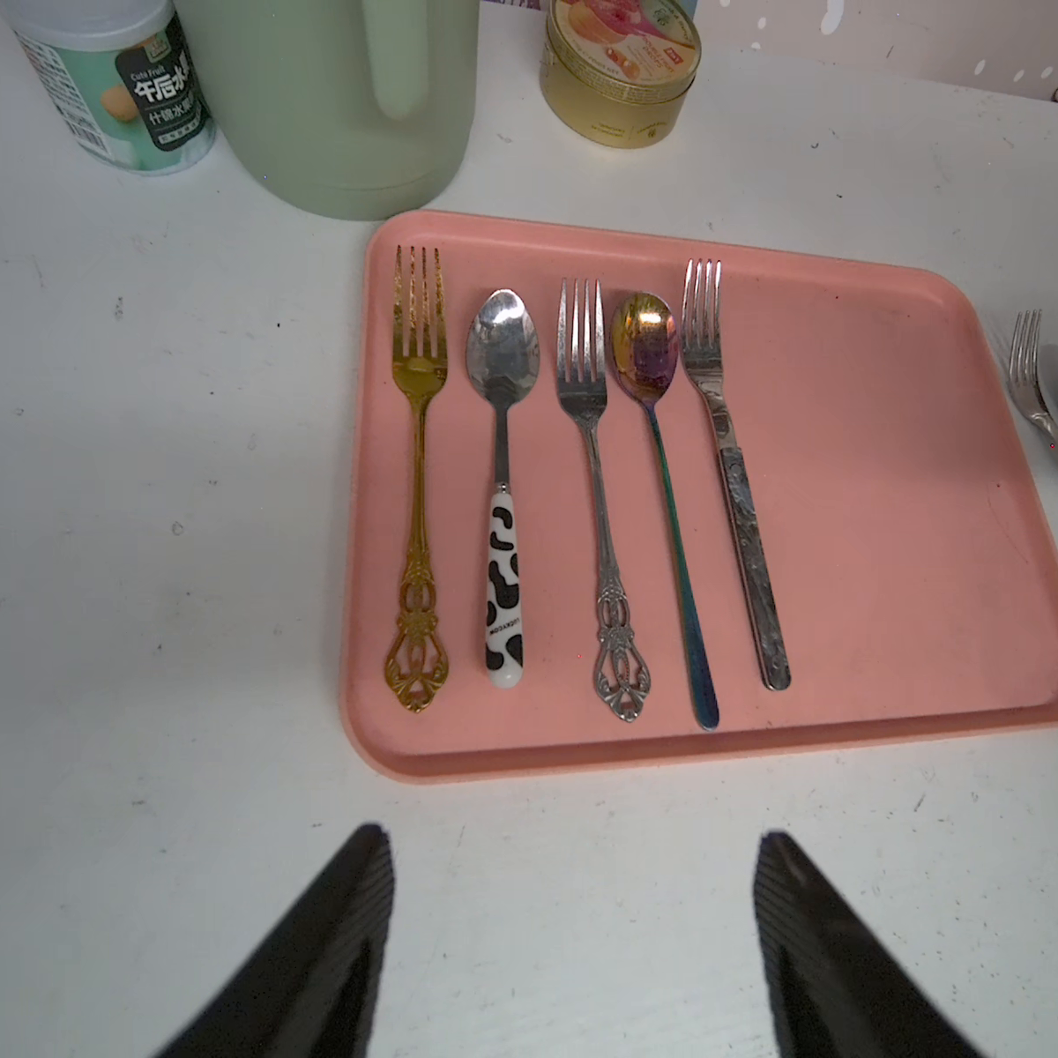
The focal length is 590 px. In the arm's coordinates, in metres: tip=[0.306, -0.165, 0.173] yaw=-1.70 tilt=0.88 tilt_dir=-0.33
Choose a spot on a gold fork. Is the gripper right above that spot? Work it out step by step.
Gold fork: pixel (415, 666)
Spot straight below the gripper: (487, 805)
Gap right in the picture ≈ -0.034 m
Gap up in the picture ≈ 0.050 m
Picture right, in the arm's axes = (cos(yaw), sin(yaw)) = (cos(-1.70), sin(-1.70)) = (-0.129, -0.992)
Picture up, in the arm's axes = (-sin(yaw), cos(yaw)) = (0.992, -0.129)
Move = gap right × picture right + gap up × picture up = -0.034 × (-0.129, -0.992) + 0.050 × (0.992, -0.129) = (0.054, 0.027) m
Goal = tip + move = (0.306, -0.165) + (0.054, 0.027) = (0.360, -0.138) m
Length of the move = √(0.054² + 0.027²) = 0.060 m
Lined up (within 0.02 m)? 0.060 ≥ 0.02, so no
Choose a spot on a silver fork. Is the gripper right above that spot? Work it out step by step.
Silver fork: pixel (580, 354)
Spot straight below the gripper: (487, 805)
Gap right in the picture ≈ 0.037 m
Gap up in the picture ≈ 0.209 m
Picture right, in the arm's axes = (cos(yaw), sin(yaw)) = (cos(-1.70), sin(-1.70)) = (-0.129, -0.992)
Picture up, in the arm's axes = (-sin(yaw), cos(yaw)) = (0.992, -0.129)
Move = gap right × picture right + gap up × picture up = 0.037 × (-0.129, -0.992) + 0.209 × (0.992, -0.129) = (0.203, -0.064) m
Goal = tip + move = (0.306, -0.165) + (0.203, -0.064) = (0.509, -0.229) m
Length of the move = √(0.203² + (-0.064)²) = 0.213 m
Lined up (within 0.02 m)? 0.213 ≥ 0.02, so no
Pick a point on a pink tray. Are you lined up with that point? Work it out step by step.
Pink tray: pixel (933, 626)
Spot straight below the gripper: (487, 805)
Gap right in the picture ≈ 0.231 m
Gap up in the picture ≈ 0.078 m
Picture right, in the arm's axes = (cos(yaw), sin(yaw)) = (cos(-1.70), sin(-1.70)) = (-0.129, -0.992)
Picture up, in the arm's axes = (-sin(yaw), cos(yaw)) = (0.992, -0.129)
Move = gap right × picture right + gap up × picture up = 0.231 × (-0.129, -0.992) + 0.078 × (0.992, -0.129) = (0.048, -0.239) m
Goal = tip + move = (0.306, -0.165) + (0.048, -0.239) = (0.354, -0.404) m
Length of the move = √(0.048² + (-0.239)²) = 0.244 m
Lined up (within 0.02 m)? 0.244 ≥ 0.02, so no
